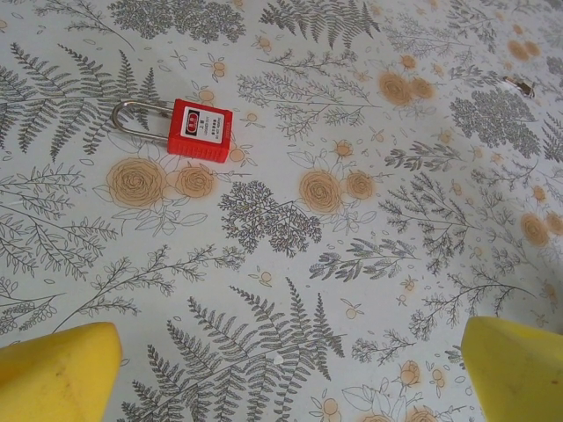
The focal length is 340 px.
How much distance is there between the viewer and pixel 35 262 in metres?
0.208

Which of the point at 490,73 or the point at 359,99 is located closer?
the point at 359,99

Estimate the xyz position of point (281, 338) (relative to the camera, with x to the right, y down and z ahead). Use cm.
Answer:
(-0.2, 9.0, 24.2)

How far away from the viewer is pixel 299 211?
0.933ft

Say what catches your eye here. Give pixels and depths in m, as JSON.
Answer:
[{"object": "shackle", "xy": [141, 114], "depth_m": 0.267}]

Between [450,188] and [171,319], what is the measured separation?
0.969 ft

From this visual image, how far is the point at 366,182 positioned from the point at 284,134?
88 millimetres

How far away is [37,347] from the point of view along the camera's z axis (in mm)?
76

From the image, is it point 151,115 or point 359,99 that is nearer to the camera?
point 151,115

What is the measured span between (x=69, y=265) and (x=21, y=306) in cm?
3.2

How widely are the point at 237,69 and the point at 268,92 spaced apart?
3.6 cm

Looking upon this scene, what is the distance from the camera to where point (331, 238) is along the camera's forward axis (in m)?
0.285

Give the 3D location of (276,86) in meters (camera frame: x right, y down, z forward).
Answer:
(-0.007, -0.119, 0.325)

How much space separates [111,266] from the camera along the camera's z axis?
222mm

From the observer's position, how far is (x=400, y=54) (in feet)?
1.347

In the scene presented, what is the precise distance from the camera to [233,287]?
0.244m

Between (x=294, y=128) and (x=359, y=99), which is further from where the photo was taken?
(x=359, y=99)

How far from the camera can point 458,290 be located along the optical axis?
0.310 m
